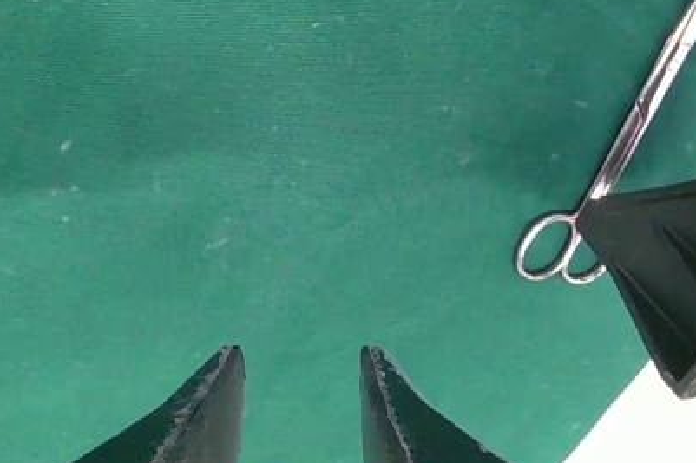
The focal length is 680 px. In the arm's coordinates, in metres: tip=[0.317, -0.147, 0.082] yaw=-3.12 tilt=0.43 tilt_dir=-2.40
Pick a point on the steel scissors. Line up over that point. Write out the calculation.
Steel scissors: at (679, 45)
Going straight down, the gripper lands at: (236, 207)
Offset right in the image ≈ 0.154 m
Offset up in the image ≈ 0.037 m
Image right, in the arm's axes = (cos(yaw), sin(yaw)) = (cos(-3.12), sin(-3.12)) = (-1.000, -0.022)
Image up, in the arm's axes = (-sin(yaw), cos(yaw)) = (0.022, -1.000)
Move = offset right * image right + offset up * image up = 0.154 * (-1.000, -0.022) + 0.037 * (0.022, -1.000) = (-0.153, -0.040) m
New position = tip + move = (0.317, -0.147) + (-0.153, -0.040) = (0.164, -0.187) m
Length of the move = sqrt((-0.153)^2 + (-0.040)^2) = 0.158 m
Lined up to begin with (within 0.02 m)? 0.158 >= 0.02, so no
